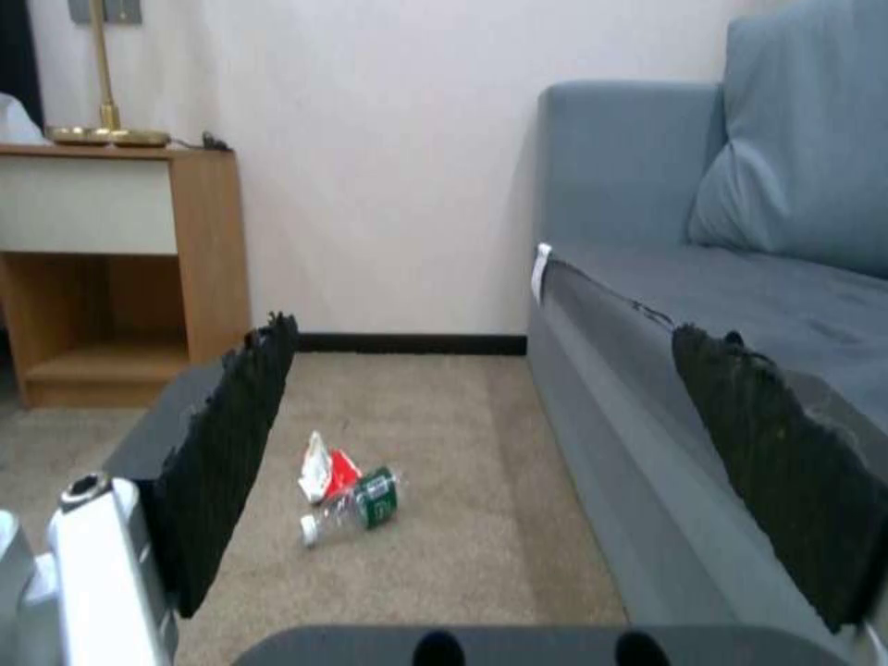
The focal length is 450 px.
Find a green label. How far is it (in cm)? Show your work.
Position in the image: (377, 493)
Endpoints: (358, 504), (396, 491)
Size in pixels = √((396 − 358)² + (504 − 491)²) = 40 px
Actual size ≈ 6.2 cm
Depth = focal length × actual size / size in pixels = 450 × 6.2 / 40 = 69.8 cm
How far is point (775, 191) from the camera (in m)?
0.875
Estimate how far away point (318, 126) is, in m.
1.241
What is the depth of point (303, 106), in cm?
123.1
